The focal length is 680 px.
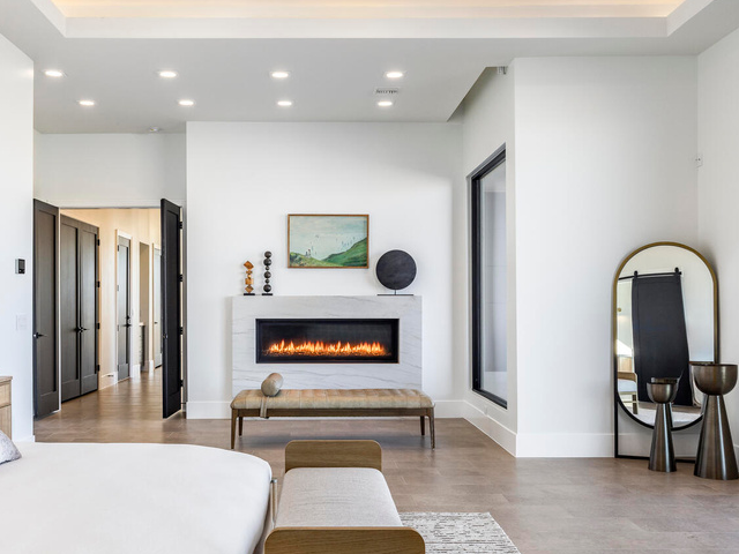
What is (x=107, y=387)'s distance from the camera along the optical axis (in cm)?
884

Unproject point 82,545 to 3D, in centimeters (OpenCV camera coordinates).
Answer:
(-66, 61, 148)

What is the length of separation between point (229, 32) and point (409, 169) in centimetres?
279

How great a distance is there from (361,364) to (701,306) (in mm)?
3049

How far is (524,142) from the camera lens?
17.0 feet

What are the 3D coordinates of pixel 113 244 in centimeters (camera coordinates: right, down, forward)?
(-368, -47, 946)

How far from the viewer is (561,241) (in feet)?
17.0

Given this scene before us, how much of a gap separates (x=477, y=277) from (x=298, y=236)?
180 cm

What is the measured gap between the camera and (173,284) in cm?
641

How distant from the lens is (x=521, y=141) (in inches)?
204

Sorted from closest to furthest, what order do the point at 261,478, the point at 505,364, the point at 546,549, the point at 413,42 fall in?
1. the point at 261,478
2. the point at 546,549
3. the point at 413,42
4. the point at 505,364

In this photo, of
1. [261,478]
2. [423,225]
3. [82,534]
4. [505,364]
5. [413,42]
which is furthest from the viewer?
[423,225]

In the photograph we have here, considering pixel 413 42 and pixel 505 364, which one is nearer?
pixel 413 42

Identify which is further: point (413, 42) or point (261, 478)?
point (413, 42)

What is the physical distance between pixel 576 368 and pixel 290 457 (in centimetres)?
302

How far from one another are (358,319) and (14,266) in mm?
3298

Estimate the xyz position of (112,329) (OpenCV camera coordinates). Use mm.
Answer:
(-3648, 745, 9290)

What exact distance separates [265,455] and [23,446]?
2.53 m

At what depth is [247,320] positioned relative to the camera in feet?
21.6

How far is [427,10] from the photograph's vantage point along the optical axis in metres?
4.82

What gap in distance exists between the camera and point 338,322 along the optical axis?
6.85 m

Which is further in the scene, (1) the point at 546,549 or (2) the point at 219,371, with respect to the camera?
(2) the point at 219,371

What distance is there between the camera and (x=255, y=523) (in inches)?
77.0
